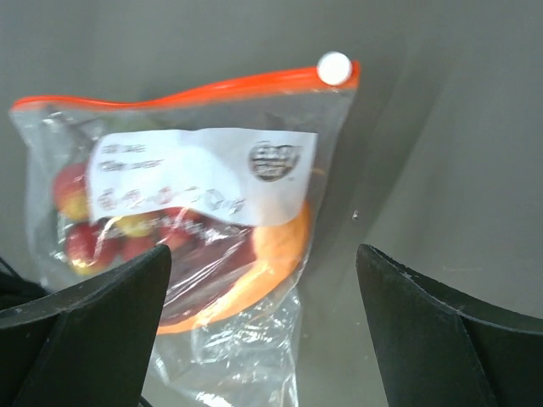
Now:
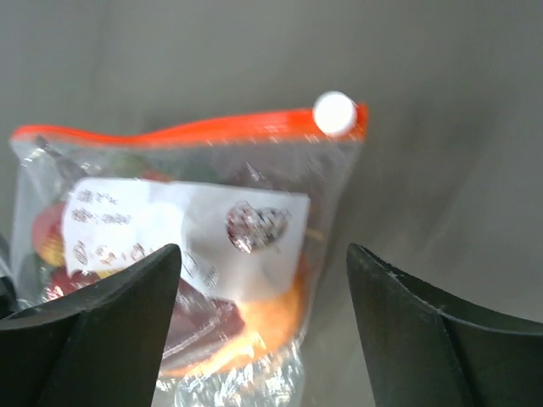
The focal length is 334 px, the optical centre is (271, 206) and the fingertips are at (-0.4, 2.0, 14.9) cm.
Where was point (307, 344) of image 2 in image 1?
[302, 282]
